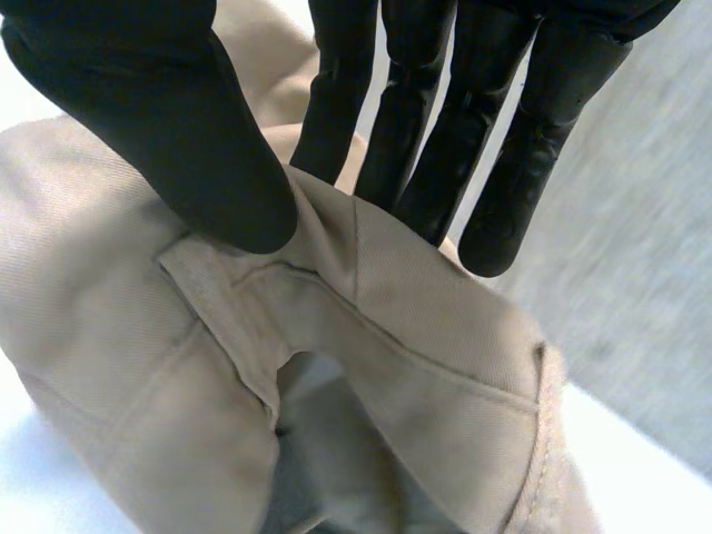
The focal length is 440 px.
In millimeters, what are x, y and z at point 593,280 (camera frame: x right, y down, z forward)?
(362, 26, 653)

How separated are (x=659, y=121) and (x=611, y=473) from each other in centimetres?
46.4

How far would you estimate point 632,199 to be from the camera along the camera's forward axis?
620 mm

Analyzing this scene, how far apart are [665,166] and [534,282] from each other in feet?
0.78

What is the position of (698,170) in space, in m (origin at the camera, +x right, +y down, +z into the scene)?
(0.459, -0.123, 0.576)

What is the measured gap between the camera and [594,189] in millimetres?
647

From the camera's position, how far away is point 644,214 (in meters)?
0.61

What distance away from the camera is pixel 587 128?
64.9 centimetres

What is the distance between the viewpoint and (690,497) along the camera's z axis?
521mm

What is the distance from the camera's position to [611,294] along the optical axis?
2.102 ft

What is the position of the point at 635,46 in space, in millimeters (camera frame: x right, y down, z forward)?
(398, -305, 609)

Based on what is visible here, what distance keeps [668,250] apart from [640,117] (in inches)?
7.52

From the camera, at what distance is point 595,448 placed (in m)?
0.52

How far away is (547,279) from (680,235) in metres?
0.18

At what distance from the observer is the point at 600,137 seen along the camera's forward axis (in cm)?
64.0

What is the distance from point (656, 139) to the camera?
600 mm

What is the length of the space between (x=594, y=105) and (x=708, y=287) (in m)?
0.30

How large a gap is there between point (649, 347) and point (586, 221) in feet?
0.65
